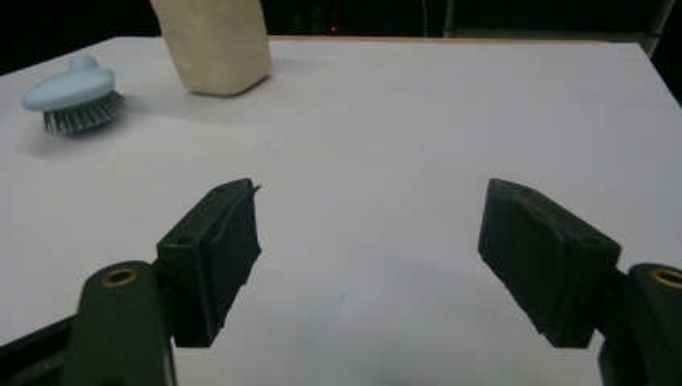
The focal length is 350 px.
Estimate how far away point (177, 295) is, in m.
0.069
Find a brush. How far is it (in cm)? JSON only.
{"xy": [76, 98], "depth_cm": 28.2}
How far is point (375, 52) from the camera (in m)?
0.433
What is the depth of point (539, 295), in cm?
7.9
